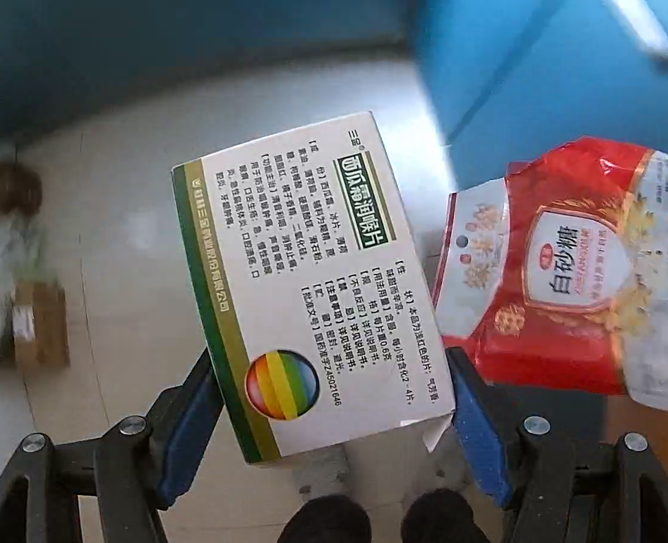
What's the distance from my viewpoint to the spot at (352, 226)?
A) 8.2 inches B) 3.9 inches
B
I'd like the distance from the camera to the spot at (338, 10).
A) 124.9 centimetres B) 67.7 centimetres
B
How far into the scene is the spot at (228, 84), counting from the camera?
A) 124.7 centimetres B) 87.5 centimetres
B
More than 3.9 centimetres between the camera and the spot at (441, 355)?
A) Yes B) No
A
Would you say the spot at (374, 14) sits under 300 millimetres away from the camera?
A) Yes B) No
B
